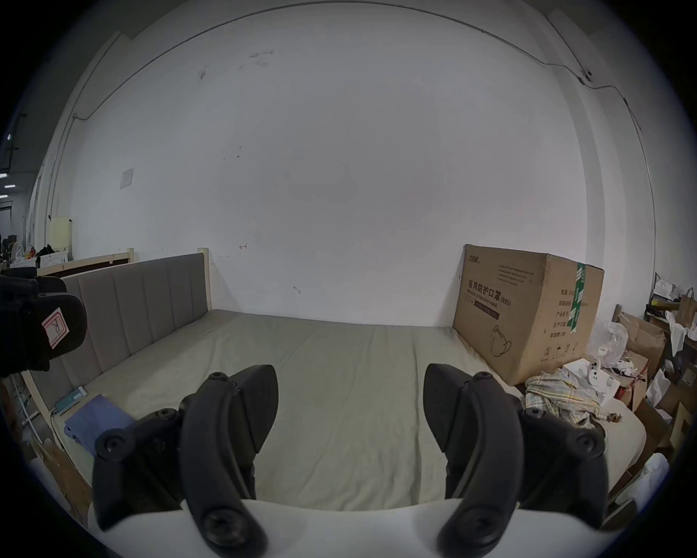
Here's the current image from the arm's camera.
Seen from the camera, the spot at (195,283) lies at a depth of 978 millimetres.
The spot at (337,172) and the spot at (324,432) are 1099 millimetres apart.
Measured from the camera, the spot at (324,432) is 419 millimetres away.
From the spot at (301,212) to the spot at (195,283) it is 718 millimetres.
